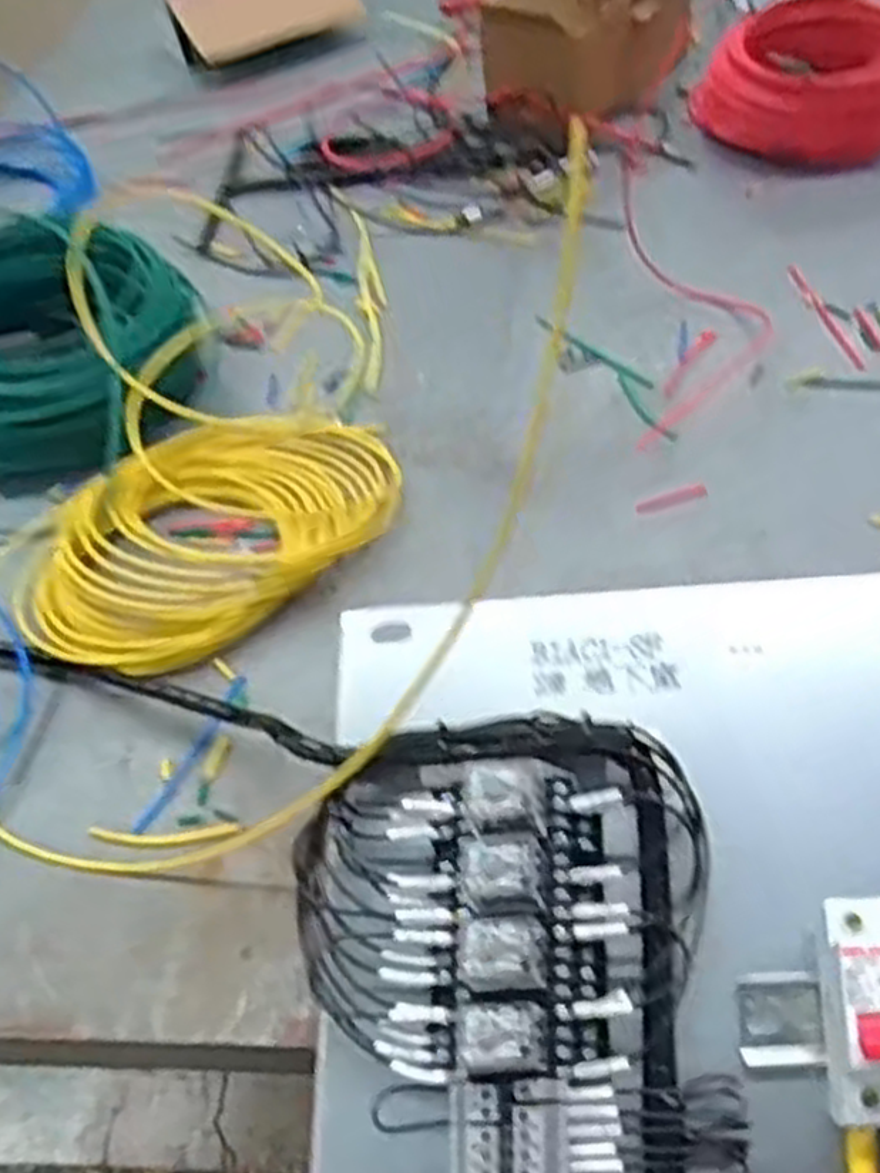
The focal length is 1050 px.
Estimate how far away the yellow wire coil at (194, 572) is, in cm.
61.8
